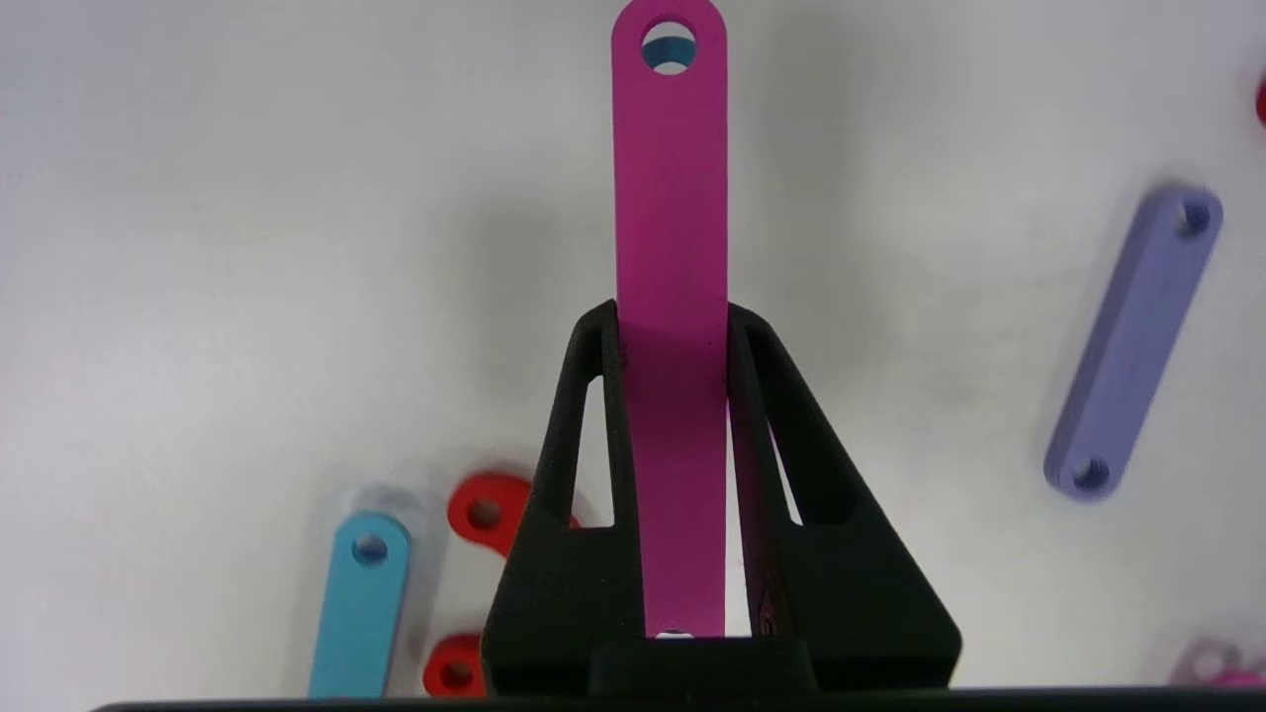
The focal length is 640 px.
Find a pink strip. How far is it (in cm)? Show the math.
Pixel: (670, 107)
Edges: (619, 318), (727, 318)
Span in pixels = 727 - 619 = 108 px
Real span ≈ 1.9 cm
Distance from the camera = focal length · real span / span in pixels = 640 · 1.9 / 108 = 11.3 cm
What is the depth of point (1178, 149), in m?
0.168
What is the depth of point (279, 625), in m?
0.186
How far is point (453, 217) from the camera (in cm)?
16.7
